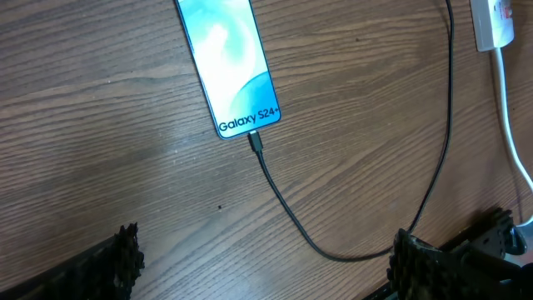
How far is the phone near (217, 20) displaced sideways from the gripper fingers? I need it in millimetres.
50 to the left
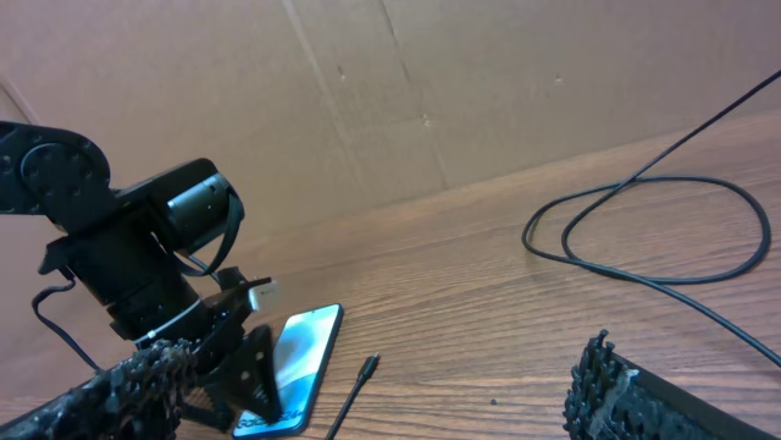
How far is the phone displaced sideways from the gripper fingers? I need it in millimetres.
88 to the left
